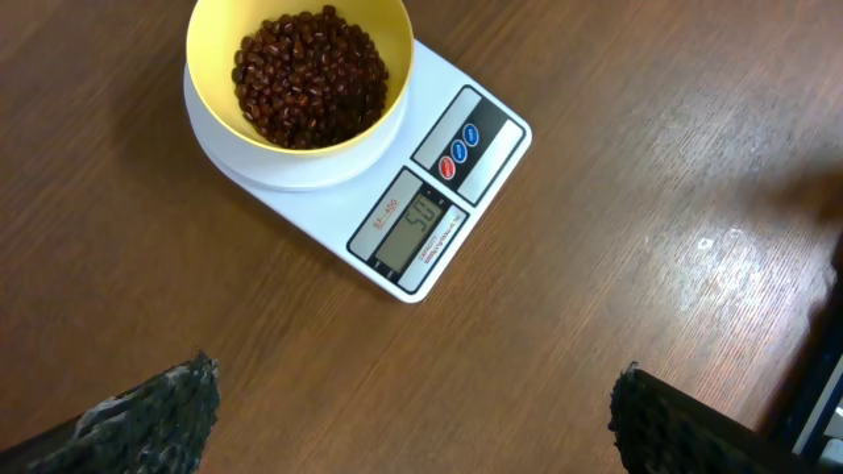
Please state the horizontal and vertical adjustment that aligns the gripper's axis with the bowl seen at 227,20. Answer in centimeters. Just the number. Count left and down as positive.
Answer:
+11.1, -7.7
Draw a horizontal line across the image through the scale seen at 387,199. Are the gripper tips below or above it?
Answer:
below
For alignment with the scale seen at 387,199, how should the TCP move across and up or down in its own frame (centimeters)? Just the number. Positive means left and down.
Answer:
+2.2, +3.0
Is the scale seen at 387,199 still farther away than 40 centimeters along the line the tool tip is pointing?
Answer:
no
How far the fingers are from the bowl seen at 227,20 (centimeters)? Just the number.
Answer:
24.3
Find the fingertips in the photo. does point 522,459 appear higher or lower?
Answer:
lower
